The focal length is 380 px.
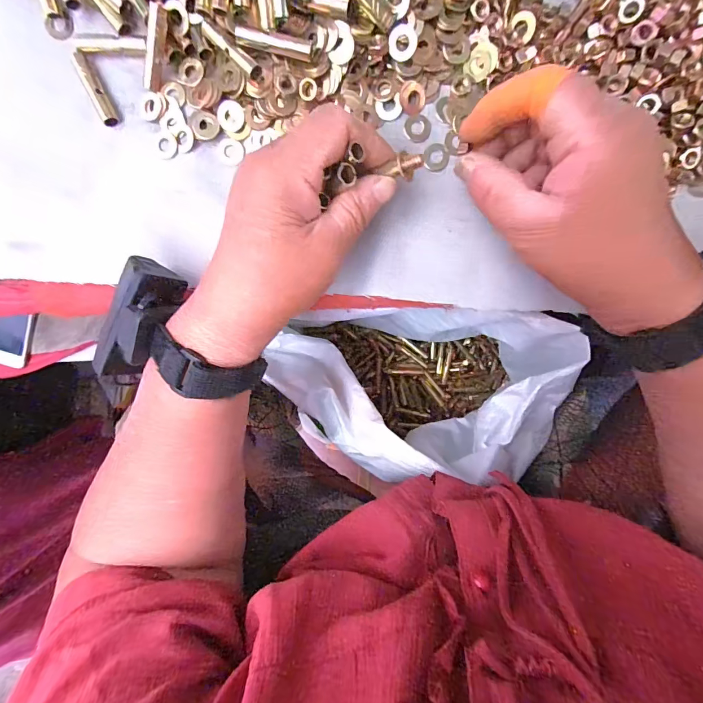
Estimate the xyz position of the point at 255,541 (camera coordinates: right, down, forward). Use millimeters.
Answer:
(-77, 153, 308)

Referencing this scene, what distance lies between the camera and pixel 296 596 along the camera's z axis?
214mm

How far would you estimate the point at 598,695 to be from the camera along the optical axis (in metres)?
0.159

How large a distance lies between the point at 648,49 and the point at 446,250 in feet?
0.520

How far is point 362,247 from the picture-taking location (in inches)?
9.69

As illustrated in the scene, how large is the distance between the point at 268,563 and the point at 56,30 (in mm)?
398

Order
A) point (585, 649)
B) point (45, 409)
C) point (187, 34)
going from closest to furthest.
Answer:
point (585, 649)
point (187, 34)
point (45, 409)

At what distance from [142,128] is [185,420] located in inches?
7.48

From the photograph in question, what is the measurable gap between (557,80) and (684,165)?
5.19 inches

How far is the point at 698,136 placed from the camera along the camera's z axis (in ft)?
0.743

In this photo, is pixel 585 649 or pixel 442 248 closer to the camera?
pixel 585 649

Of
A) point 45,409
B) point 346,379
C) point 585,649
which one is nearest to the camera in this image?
point 585,649

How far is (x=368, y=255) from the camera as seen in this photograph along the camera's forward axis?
0.247 metres

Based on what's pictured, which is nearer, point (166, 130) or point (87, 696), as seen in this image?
point (87, 696)

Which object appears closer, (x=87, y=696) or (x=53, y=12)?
(x=87, y=696)

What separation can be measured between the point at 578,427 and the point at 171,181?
1.284 feet

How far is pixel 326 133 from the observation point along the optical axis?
176 millimetres

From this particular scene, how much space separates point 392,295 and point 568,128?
125 millimetres

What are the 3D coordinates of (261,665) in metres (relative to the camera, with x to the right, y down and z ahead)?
(-0.042, 0.146, 0.178)

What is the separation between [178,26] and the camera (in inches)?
9.09

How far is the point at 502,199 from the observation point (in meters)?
0.191

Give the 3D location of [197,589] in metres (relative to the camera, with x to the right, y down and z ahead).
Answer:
(-0.095, 0.146, 0.235)

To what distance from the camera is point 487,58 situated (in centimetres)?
23.0
